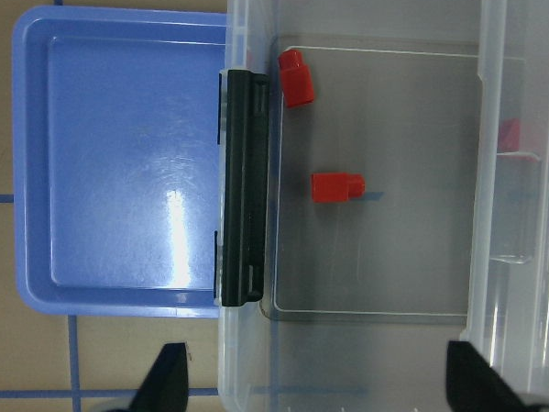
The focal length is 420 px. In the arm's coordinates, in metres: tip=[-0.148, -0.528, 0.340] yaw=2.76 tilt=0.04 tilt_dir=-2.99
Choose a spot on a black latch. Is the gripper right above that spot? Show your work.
Black latch: pixel (246, 127)
Going straight down, the gripper lands at: (288, 217)
Gap right in the image ≈ -0.037 m
Gap up in the image ≈ 0.094 m
Image right, in the arm's axes = (cos(yaw), sin(yaw)) = (cos(2.76), sin(2.76)) = (-0.928, 0.372)
Image up, in the arm's axes = (-sin(yaw), cos(yaw)) = (-0.372, -0.928)
Move = gap right × image right + gap up × image up = -0.037 × (-0.928, 0.372) + 0.094 × (-0.372, -0.928) = (-0.001, -0.101) m
New position = tip + move = (-0.148, -0.528) + (-0.001, -0.101) = (-0.149, -0.629) m
Length of the move = √((-0.001)² + (-0.101)²) = 0.101 m
Lined up (within 0.02 m)? 0.101 ≥ 0.02, so no
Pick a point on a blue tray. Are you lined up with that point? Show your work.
Blue tray: pixel (115, 86)
Going straight down, the gripper lands at: (288, 217)
Gap right in the image ≈ -0.193 m
Gap up in the image ≈ 0.153 m
Image right, in the arm's axes = (cos(yaw), sin(yaw)) = (cos(2.76), sin(2.76)) = (-0.928, 0.372)
Image up, in the arm's axes = (-sin(yaw), cos(yaw)) = (-0.372, -0.928)
Move = gap right × image right + gap up × image up = -0.193 × (-0.928, 0.372) + 0.153 × (-0.372, -0.928) = (0.122, -0.214) m
New position = tip + move = (-0.148, -0.528) + (0.122, -0.214) = (-0.026, -0.742) m
Length of the move = √(0.122² + (-0.214)²) = 0.246 m
Lined up (within 0.02 m)? 0.246 ≥ 0.02, so no
